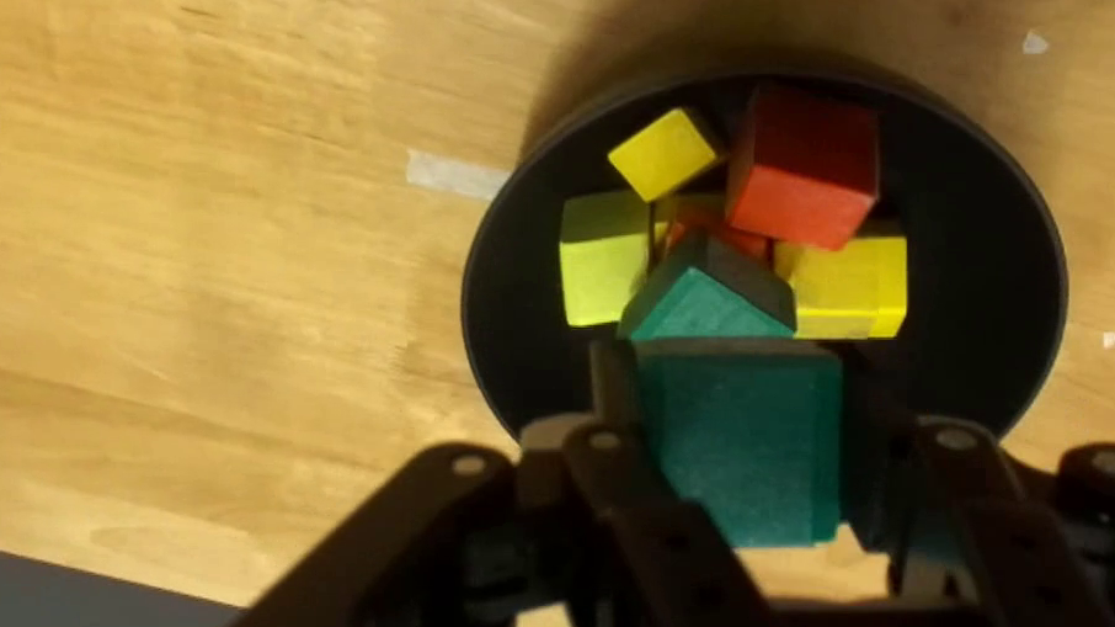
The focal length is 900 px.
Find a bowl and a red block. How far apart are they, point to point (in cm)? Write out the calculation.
Bowl: pixel (997, 295), depth: about 27.3 cm
Red block: pixel (805, 174), depth: about 25.0 cm
Offset across the image: about 7.2 cm
Depth offset = 27.3 - 25.0 = 2.3 cm
Distance = sqrt(offset across the image^2 + depth offset^2) = sqrt(7.2^2 + 2.3^2) = 7.6 cm
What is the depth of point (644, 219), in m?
0.288
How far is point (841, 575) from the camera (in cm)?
42.8
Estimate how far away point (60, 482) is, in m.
0.447
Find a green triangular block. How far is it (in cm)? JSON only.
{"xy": [711, 307], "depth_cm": 25.4}
